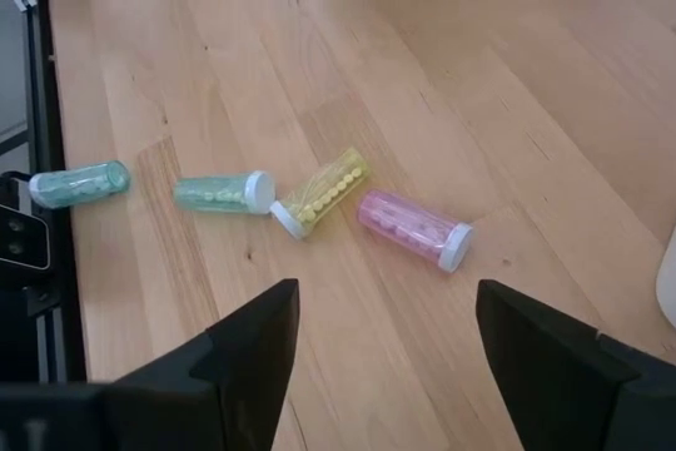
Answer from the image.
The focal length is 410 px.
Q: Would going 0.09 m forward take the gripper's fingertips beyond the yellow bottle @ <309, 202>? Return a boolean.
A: false
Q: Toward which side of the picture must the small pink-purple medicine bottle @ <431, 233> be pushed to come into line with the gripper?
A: left
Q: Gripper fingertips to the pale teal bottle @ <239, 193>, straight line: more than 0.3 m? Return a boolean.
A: false
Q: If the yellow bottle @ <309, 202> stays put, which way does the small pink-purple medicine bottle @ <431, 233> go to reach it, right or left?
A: left
